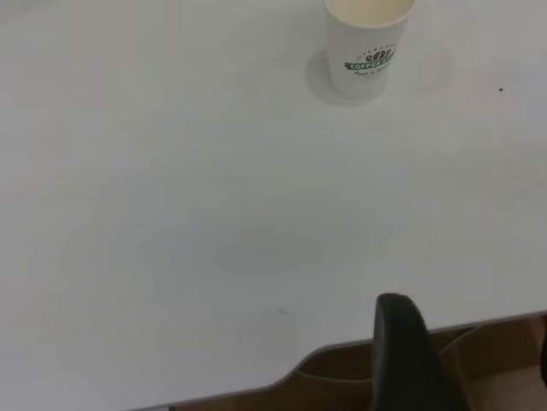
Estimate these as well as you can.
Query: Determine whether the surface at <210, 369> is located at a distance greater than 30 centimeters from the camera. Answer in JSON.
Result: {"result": true}
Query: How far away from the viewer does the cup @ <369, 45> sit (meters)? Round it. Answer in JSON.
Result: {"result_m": 0.49}
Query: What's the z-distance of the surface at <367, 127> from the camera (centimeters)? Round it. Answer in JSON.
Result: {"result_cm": 56}
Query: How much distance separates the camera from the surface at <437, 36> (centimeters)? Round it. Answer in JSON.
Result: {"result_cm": 62}
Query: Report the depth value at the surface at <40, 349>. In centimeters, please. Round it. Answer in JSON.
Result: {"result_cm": 47}
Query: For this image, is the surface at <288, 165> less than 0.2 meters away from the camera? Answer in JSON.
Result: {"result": false}
